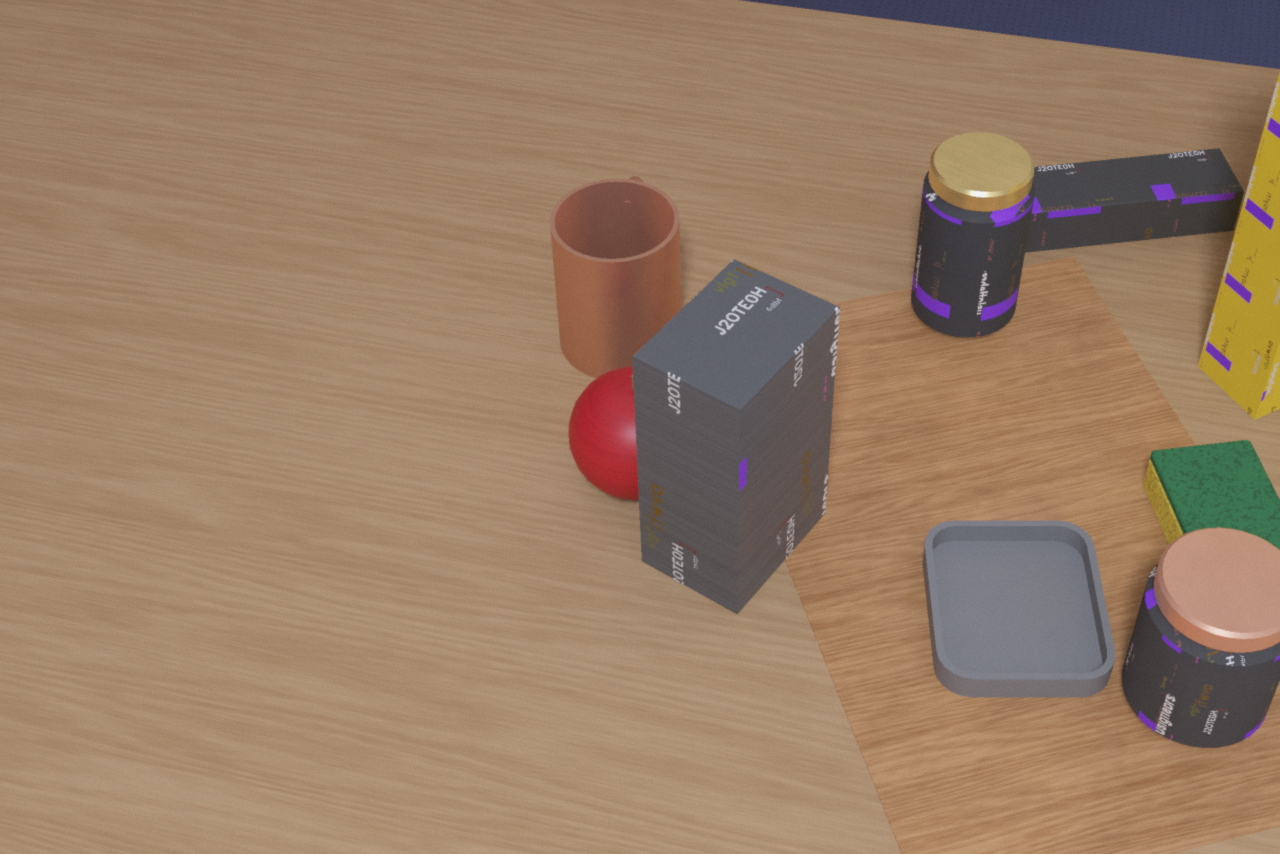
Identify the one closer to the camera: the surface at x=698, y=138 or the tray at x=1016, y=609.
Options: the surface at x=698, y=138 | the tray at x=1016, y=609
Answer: the tray at x=1016, y=609
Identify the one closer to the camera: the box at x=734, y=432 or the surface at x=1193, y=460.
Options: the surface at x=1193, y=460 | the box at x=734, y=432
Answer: the box at x=734, y=432
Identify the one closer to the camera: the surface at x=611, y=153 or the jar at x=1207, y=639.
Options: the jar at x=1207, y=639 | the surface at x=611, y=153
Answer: the jar at x=1207, y=639
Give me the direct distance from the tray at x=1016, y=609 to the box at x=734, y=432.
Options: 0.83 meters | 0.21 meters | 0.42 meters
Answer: 0.21 meters
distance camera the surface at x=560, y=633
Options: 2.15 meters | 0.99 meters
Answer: 0.99 meters
